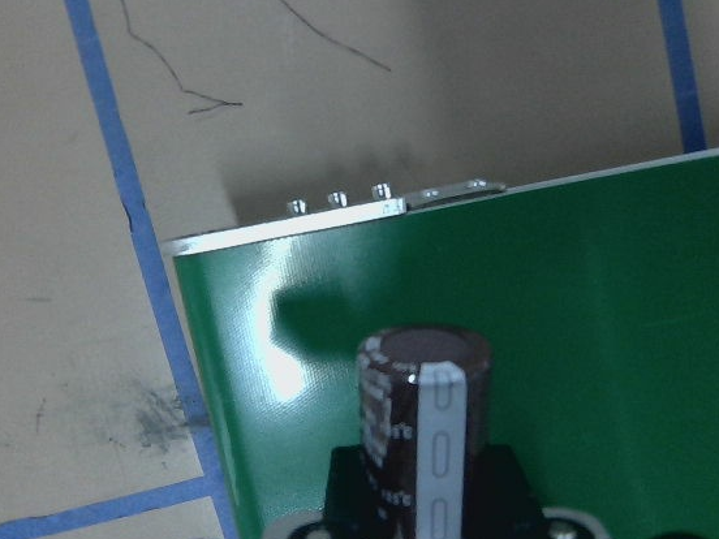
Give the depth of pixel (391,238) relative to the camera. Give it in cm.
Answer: 19.9 centimetres or so.
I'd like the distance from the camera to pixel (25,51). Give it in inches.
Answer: The camera is 10.2 inches from pixel (25,51).
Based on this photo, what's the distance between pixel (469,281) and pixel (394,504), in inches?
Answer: Close to 3.4 inches.
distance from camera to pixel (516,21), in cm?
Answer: Depth: 25.4 centimetres.
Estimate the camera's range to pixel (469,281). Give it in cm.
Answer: 20.2 centimetres or so.
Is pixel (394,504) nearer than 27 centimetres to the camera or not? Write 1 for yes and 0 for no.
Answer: 1
